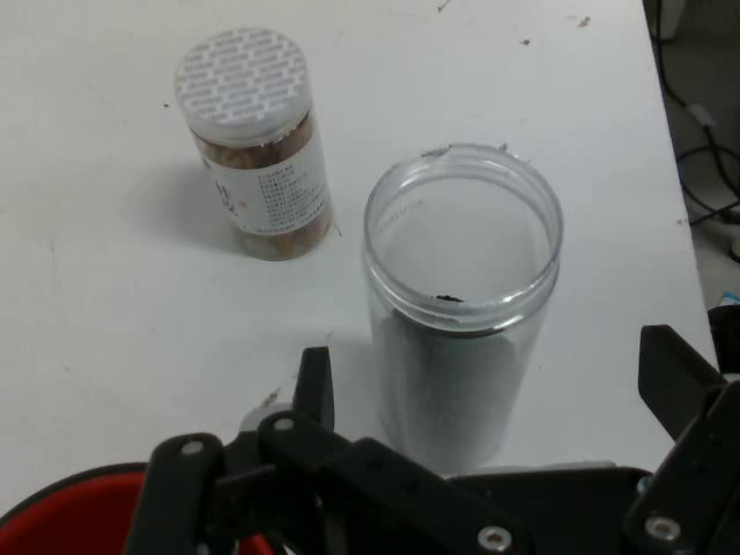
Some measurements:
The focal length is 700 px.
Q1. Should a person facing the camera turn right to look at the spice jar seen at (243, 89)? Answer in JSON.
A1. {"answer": "yes"}

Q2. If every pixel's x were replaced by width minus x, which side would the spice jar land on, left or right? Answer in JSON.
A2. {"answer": "right"}

